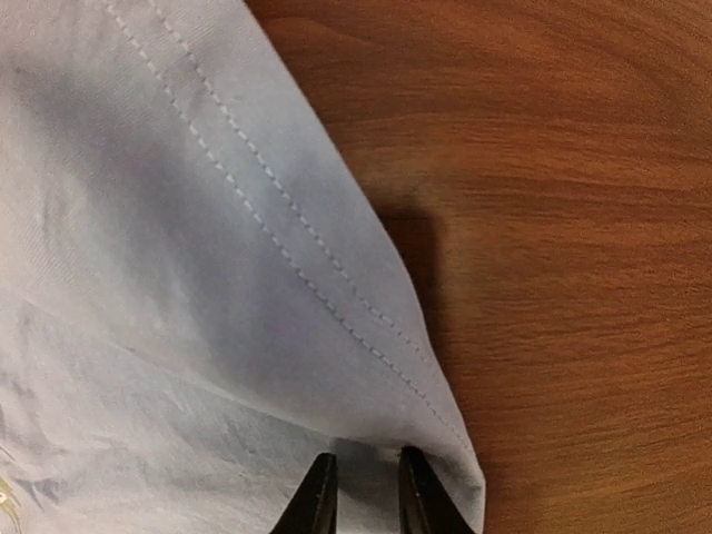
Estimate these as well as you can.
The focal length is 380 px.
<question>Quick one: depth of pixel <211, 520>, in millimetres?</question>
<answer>95 millimetres</answer>
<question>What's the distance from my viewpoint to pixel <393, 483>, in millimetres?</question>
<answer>89 millimetres</answer>
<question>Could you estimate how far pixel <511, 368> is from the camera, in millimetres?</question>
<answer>94 millimetres</answer>
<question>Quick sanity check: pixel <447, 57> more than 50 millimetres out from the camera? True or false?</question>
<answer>True</answer>
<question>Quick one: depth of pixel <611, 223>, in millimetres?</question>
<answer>94 millimetres</answer>
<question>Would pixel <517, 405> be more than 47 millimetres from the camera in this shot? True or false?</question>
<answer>True</answer>
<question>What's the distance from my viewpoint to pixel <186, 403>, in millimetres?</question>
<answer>92 millimetres</answer>
